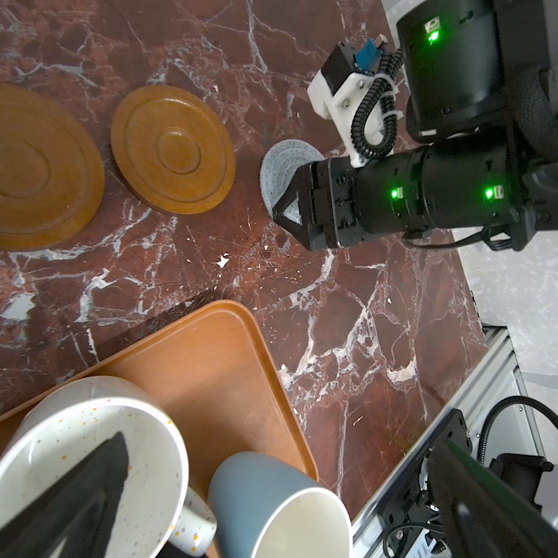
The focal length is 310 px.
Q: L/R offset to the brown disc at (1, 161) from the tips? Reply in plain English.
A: Taken left-right from the claw, the brown disc at (1, 161) is located 18.9 centimetres to the left.
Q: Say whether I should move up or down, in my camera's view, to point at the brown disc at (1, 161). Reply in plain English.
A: Pointing the TCP at the brown disc at (1, 161) means moving it in the image up.
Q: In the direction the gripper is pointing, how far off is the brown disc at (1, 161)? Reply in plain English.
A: Moving straight along its axis, the tool tip reaches the level of the brown disc at (1, 161) after 16.9 centimetres.
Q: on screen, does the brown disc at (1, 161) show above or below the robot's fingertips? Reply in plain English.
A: In the shot, the brown disc at (1, 161) is above the robot's fingertips.
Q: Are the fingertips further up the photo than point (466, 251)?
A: No.
